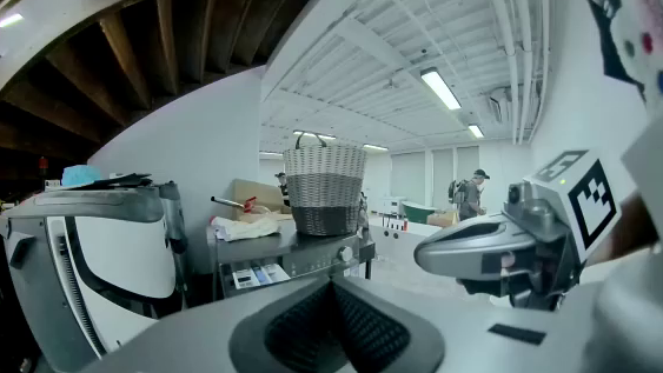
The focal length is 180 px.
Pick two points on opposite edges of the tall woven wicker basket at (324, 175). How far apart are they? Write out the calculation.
Physical size ≈ 34.9 cm
Opposite edges: (287, 182), (359, 192)
Size in pixels = √((359 − 287)² + (192 − 182)²) = 73 px
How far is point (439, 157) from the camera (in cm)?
490.7
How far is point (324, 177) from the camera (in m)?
0.76
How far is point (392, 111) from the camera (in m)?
3.36
